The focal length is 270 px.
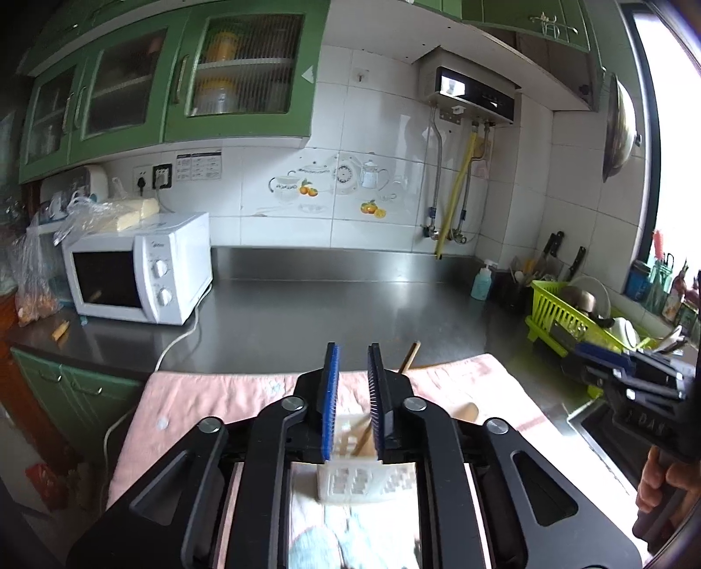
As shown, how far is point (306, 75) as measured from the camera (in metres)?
0.475

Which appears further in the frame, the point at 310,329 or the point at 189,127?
the point at 310,329

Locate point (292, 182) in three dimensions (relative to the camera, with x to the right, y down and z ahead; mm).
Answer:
(-209, -345, 870)

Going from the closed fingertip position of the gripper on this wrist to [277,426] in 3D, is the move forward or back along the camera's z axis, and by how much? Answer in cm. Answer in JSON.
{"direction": "back", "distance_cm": 6.3}

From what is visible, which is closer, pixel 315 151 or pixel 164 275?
pixel 164 275

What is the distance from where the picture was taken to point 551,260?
3.045ft

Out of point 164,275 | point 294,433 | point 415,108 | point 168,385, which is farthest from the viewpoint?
point 415,108

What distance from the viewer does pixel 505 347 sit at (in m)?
0.690

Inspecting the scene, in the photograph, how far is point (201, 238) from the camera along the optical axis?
726 millimetres

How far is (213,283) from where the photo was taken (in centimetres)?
87.4

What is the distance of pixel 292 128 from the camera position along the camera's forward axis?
0.524 meters

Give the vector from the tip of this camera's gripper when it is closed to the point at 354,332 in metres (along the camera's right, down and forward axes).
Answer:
(0.004, 0.096, 0.573)

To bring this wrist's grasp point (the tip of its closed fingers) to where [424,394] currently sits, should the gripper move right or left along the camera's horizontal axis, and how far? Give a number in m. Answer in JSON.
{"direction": "right", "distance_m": 0.140}

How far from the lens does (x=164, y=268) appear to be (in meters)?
0.530

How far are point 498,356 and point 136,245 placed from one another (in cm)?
97.0

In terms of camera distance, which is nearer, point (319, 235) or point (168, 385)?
point (168, 385)

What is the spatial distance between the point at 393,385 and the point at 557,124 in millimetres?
1328

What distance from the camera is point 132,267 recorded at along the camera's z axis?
50.6 cm

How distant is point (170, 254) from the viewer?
522 mm

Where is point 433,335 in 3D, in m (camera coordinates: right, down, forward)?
(0.225, 0.146, 0.727)

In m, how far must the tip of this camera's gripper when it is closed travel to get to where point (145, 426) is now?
0.442

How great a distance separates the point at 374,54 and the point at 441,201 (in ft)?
2.112

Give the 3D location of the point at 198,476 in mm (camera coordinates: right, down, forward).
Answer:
(-37, 47, 45)

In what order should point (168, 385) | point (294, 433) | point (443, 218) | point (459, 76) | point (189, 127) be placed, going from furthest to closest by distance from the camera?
point (443, 218)
point (459, 76)
point (189, 127)
point (168, 385)
point (294, 433)

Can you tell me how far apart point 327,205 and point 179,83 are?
646mm

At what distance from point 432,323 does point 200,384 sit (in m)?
0.645

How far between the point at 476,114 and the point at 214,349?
1116 millimetres
